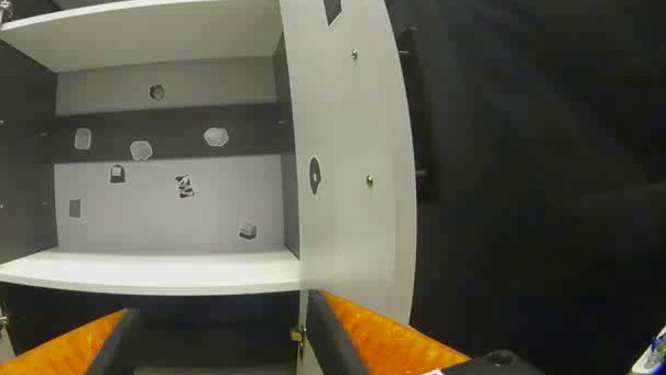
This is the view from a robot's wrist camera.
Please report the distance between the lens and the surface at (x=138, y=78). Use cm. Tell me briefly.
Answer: The camera sees the surface at (x=138, y=78) at a depth of 64.2 centimeters.
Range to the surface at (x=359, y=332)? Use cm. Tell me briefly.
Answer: The z-distance from the camera to the surface at (x=359, y=332) is 12.4 centimeters.
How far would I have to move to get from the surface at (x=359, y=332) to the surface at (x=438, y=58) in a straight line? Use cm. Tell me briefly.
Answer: The 3D distance between the surface at (x=359, y=332) and the surface at (x=438, y=58) comes to 110.7 centimeters.
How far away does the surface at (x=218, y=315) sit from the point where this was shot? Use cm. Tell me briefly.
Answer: The surface at (x=218, y=315) is at a depth of 70.3 centimeters.
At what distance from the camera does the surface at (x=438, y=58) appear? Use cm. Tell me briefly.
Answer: From where the picture was taken, the surface at (x=438, y=58) is about 104.3 centimeters away.
